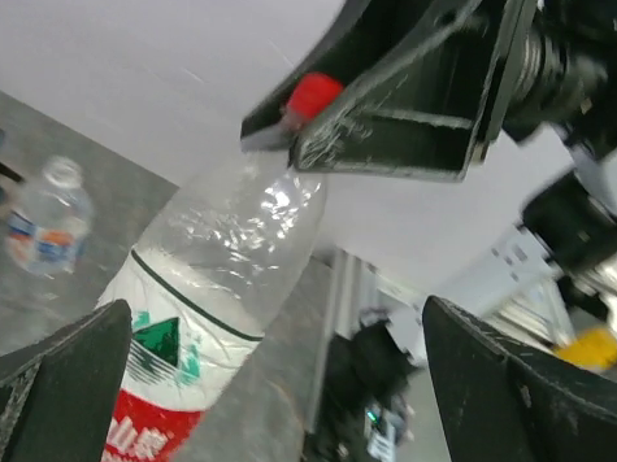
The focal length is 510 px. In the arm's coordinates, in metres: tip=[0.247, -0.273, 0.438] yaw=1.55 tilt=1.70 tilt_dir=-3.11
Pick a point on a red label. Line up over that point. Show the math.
Red label: pixel (147, 432)
Where the gripper would land: (198, 409)
Offset right in the picture: about -0.016 m
Offset up in the picture: about -0.007 m
Picture right, in the arm's axes = (cos(yaw), sin(yaw)) = (cos(1.55), sin(1.55)) = (0.021, 1.000)
Picture up, in the arm's axes = (-sin(yaw), cos(yaw)) = (-1.000, 0.021)
Move = offset right * picture right + offset up * picture up = -0.016 * (0.021, 1.000) + (-0.007) * (-1.000, 0.021) = (0.007, -0.016) m
Goal = tip + move = (0.247, -0.273) + (0.007, -0.016) = (0.254, -0.289) m
Distance to move = sqrt(0.007^2 + (-0.016)^2) = 0.017 m
Lined up before the move (within 0.02 m)? 0.017 < 0.02, so yes
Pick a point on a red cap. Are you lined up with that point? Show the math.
Red cap: pixel (314, 92)
Where the gripper would land: (198, 409)
Offset right in the picture: about 0.006 m
Offset up in the picture: about 0.092 m
Picture right, in the arm's axes = (cos(yaw), sin(yaw)) = (cos(1.55), sin(1.55)) = (0.021, 1.000)
Picture up, in the arm's axes = (-sin(yaw), cos(yaw)) = (-1.000, 0.021)
Move = offset right * picture right + offset up * picture up = 0.006 * (0.021, 1.000) + 0.092 * (-1.000, 0.021) = (-0.092, 0.008) m
Goal = tip + move = (0.247, -0.273) + (-0.092, 0.008) = (0.155, -0.265) m
Distance to move = sqrt((-0.092)^2 + 0.008^2) = 0.092 m
Lined up (within 0.02 m)? 0.092 >= 0.02, so no
